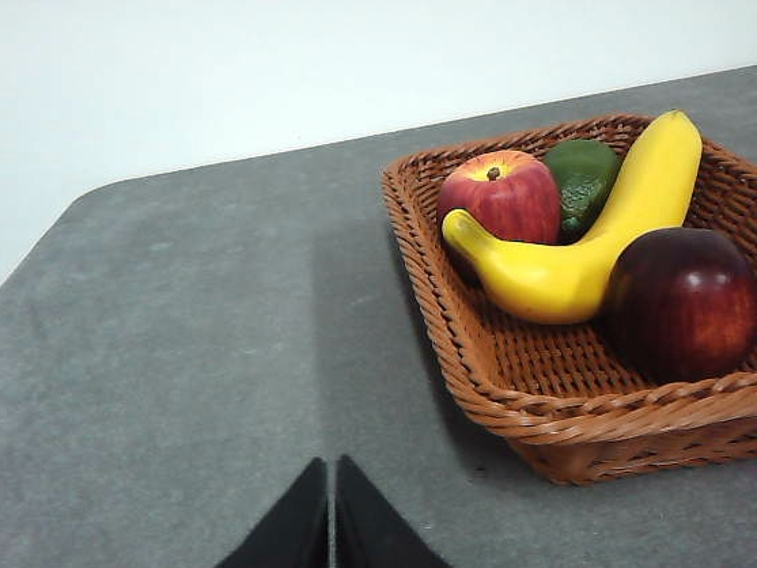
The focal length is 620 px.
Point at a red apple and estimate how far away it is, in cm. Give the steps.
Location: (507, 189)
Edges: (441, 187), (559, 200)
Apparent span = sqrt((559 - 441)**2 + (200 - 187)**2) = 119 px
Physical span ~ 6.4 cm
Depth = focal length * physical span / apparent span = 620 * 6.4 / 119 = 33.3 cm
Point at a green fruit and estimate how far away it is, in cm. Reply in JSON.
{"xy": [583, 166], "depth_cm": 37.1}
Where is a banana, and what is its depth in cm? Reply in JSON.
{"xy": [544, 284], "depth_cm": 29.4}
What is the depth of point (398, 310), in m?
0.39
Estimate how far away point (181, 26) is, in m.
0.63
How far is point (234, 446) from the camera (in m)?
0.31
